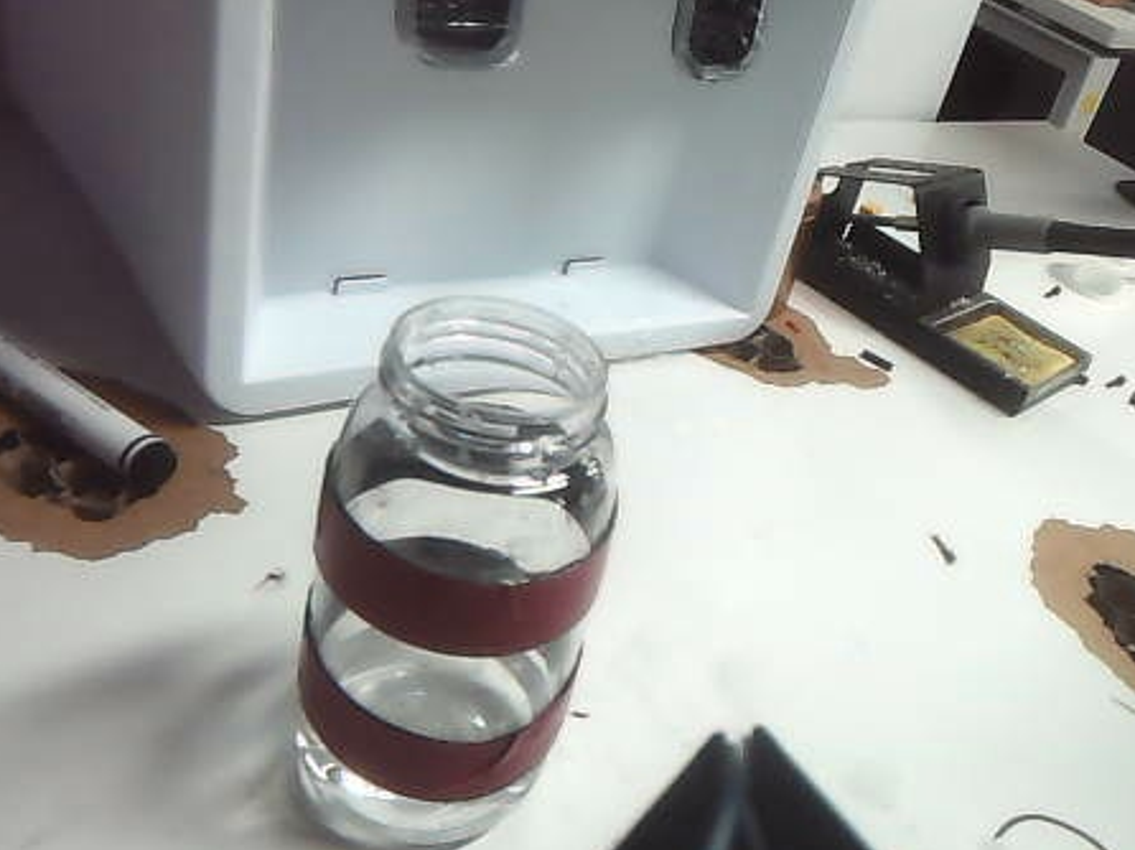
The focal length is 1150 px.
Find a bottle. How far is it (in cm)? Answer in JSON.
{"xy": [466, 510], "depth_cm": 25.5}
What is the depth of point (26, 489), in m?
0.371
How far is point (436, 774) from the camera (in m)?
0.285
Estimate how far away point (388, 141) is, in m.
0.424
